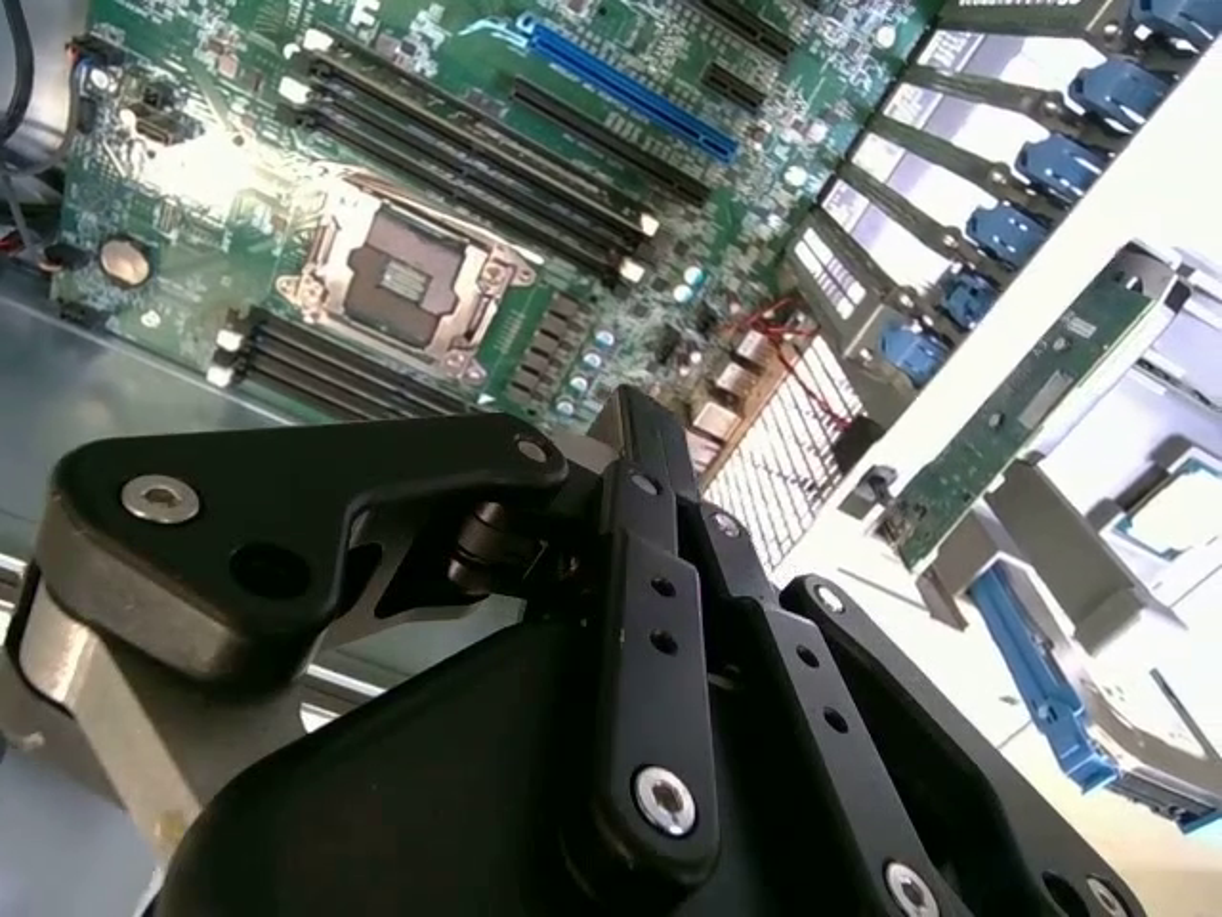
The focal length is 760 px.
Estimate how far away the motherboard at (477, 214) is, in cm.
33.1
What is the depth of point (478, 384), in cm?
36.5
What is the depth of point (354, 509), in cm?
8.2
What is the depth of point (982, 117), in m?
0.288
